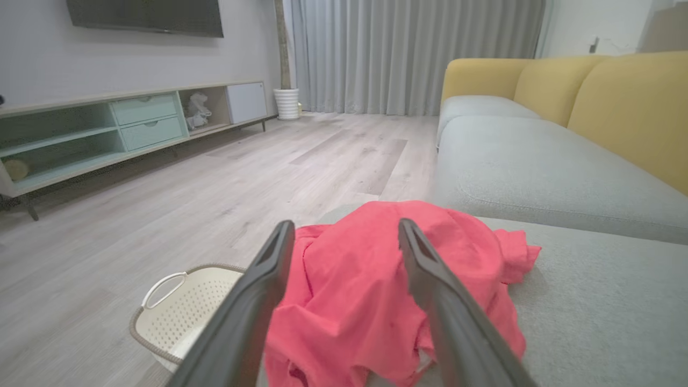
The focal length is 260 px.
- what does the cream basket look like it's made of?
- it looks like it's made of plastic.
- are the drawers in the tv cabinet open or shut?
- the drawers are shut.
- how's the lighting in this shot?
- bright and fairly even
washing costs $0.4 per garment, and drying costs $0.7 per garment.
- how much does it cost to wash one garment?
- it costs $0.4 to wash one garment.
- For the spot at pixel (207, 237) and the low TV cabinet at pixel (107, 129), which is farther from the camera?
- the low TV cabinet at pixel (107, 129)
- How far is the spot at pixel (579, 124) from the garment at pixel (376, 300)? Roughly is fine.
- about 1.6m
